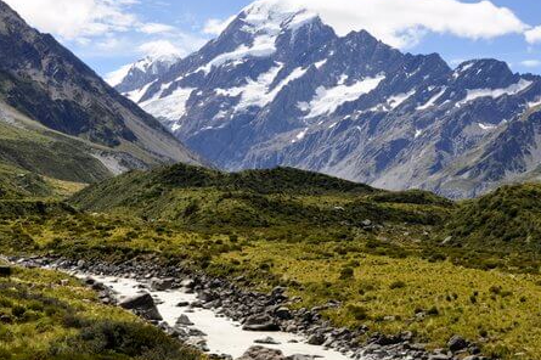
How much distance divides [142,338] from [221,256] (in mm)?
39815

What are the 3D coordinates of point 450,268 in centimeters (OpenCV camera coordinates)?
(1736, 853, 5681)

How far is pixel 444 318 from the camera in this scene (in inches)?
1508

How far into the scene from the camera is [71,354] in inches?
892

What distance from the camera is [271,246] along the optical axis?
73.2 m

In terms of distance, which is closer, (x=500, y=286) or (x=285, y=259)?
(x=500, y=286)

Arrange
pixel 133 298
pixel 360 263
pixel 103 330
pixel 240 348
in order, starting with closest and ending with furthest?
pixel 103 330 < pixel 240 348 < pixel 133 298 < pixel 360 263

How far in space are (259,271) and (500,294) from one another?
74.7 ft

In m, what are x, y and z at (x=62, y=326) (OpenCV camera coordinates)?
(-9.30, 6.58, 27.37)

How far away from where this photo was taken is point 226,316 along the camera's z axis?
45.7 metres

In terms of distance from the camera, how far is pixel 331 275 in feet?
172

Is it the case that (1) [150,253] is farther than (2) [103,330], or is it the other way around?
(1) [150,253]

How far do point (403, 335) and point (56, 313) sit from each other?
20257 mm

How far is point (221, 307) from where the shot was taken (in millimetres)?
48850

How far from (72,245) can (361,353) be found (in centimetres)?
4720

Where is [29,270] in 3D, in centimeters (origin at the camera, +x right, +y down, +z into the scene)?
(-2026, 765, 5143)

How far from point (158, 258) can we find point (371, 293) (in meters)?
29.1

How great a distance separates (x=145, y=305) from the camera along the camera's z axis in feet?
136

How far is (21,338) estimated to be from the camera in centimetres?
2514

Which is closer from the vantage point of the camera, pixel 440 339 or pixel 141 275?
pixel 440 339

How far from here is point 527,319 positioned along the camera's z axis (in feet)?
121

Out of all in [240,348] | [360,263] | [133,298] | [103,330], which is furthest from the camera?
[360,263]

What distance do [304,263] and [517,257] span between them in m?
30.6
